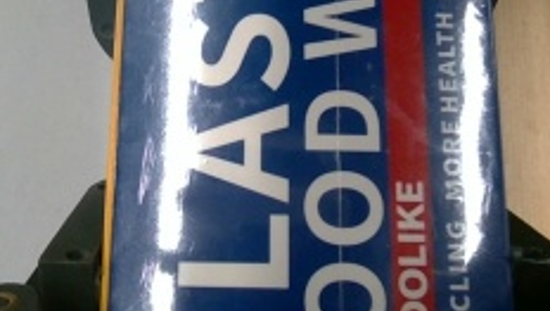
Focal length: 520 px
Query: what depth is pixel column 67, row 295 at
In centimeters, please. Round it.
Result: around 7 centimeters
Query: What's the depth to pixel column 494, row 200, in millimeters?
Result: around 70 millimeters
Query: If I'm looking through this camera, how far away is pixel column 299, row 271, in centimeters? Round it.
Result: around 7 centimeters
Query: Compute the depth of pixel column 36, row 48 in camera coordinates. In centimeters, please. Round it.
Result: around 18 centimeters
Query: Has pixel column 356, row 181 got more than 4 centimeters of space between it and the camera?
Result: yep
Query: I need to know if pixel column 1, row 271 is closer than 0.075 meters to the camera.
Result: nope
